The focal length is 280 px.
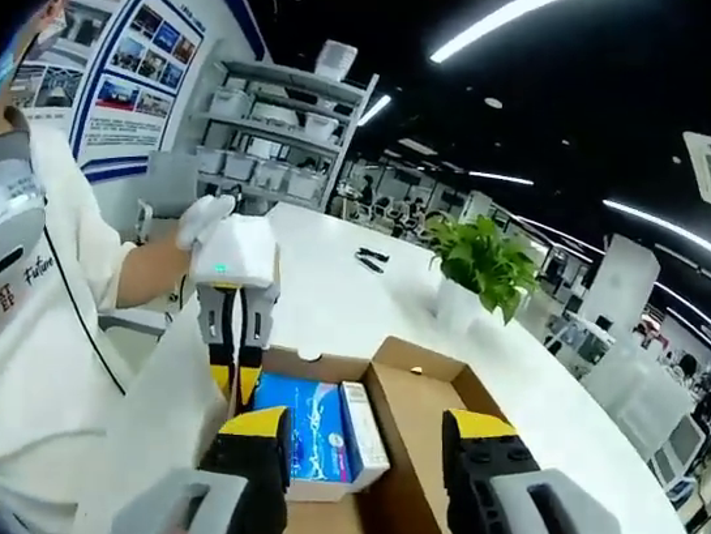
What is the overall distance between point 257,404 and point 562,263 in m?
5.962

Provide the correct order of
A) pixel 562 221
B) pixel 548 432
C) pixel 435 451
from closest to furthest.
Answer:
pixel 435 451
pixel 548 432
pixel 562 221

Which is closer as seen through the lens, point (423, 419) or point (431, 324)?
point (423, 419)

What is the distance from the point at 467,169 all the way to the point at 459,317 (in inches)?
204.06

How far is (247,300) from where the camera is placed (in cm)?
25.4

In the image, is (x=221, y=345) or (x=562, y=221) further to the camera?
(x=562, y=221)

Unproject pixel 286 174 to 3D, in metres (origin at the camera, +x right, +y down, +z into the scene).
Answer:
(-0.622, -0.847, 2.348)

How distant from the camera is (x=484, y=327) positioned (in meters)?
0.889

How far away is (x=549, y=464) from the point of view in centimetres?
31.2

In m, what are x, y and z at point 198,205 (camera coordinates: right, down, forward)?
(-0.121, -0.050, 0.185)

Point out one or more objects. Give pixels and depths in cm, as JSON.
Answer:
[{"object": "open shoe box", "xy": [427, 401], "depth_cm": 30.0}, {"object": "white-and-blue carton", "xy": [365, 443], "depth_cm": 22.8}, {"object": "blue tissue pack", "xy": [312, 443], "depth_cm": 21.5}, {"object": "potted plant", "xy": [482, 264], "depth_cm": 66.7}]

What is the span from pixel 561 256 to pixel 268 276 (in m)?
5.942

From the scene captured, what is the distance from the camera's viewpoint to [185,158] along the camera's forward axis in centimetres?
174.5

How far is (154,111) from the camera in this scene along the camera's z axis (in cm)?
142.4

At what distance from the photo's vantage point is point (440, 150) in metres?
4.942

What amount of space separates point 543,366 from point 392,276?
2.158 feet

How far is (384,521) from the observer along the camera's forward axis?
17.8cm

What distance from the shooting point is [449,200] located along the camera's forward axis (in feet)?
17.756
